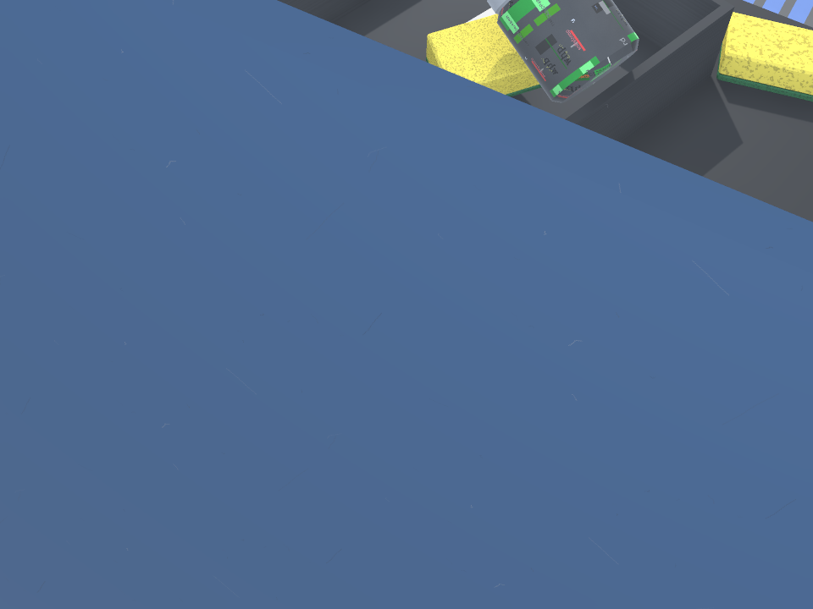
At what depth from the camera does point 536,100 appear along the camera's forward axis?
136.4 cm

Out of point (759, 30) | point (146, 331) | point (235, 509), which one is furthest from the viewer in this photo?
point (759, 30)

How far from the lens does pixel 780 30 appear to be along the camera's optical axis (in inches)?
55.87

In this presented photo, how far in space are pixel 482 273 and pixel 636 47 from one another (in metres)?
0.768

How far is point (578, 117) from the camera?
1.249 meters

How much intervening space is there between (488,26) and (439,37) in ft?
0.132

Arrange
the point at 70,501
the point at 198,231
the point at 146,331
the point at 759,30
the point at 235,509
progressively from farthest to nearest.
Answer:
the point at 759,30
the point at 70,501
the point at 235,509
the point at 146,331
the point at 198,231

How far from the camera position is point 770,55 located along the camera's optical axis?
4.578 feet

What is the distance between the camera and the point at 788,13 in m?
2.688

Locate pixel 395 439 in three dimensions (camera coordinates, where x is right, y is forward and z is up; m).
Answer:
(-0.004, 0.614, -0.050)

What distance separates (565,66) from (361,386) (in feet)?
2.256

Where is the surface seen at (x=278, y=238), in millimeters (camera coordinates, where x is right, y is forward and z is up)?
(-44, 567, 22)

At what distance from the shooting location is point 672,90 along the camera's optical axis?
136.5cm

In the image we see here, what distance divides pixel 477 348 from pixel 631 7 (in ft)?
3.028

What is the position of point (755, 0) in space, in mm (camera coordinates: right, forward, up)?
(565, 2699, 493)

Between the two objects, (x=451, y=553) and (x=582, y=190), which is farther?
(x=451, y=553)

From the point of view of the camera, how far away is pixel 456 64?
1.311 m

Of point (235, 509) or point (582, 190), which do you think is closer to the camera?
point (582, 190)

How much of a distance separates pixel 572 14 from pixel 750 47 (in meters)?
0.232

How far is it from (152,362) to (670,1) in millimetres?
852

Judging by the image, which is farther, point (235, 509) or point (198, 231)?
point (235, 509)

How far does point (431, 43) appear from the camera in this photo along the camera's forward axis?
1318 millimetres

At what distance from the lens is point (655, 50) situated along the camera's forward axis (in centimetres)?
142.4
